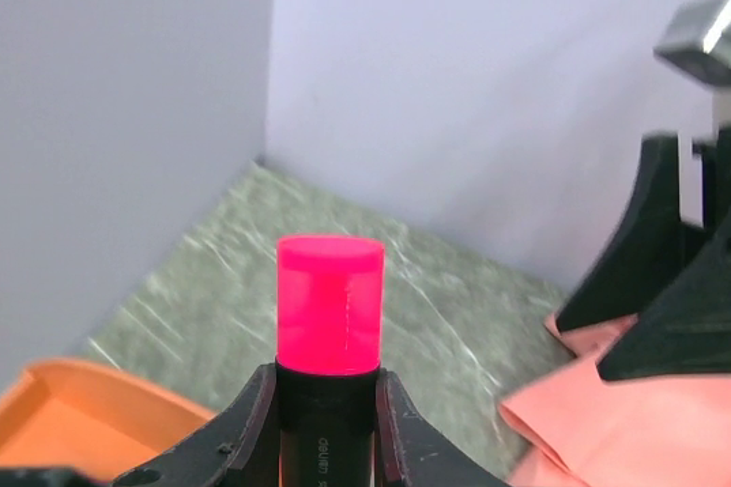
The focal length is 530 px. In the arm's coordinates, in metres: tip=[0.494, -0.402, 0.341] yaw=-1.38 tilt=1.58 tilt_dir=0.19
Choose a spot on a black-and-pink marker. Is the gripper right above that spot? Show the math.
Black-and-pink marker: at (332, 276)
Spot straight below the gripper: (335, 380)
Error right in the picture ≈ -0.006 m
Error up in the picture ≈ 0.000 m
Picture right, in the arm's axes = (cos(yaw), sin(yaw)) = (cos(-1.38), sin(-1.38)) = (0.190, -0.982)
Picture up, in the arm's axes = (-sin(yaw), cos(yaw)) = (0.982, 0.190)
Move = error right * picture right + error up * picture up = -0.006 * (0.190, -0.982) + 0.000 * (0.982, 0.190) = (-0.001, 0.006) m
Goal = tip + move = (0.494, -0.402) + (-0.001, 0.006) = (0.493, -0.396) m
Distance to move = sqrt((-0.001)^2 + 0.006^2) = 0.006 m
Lined up (within 0.02 m)? 0.006 < 0.02, so yes
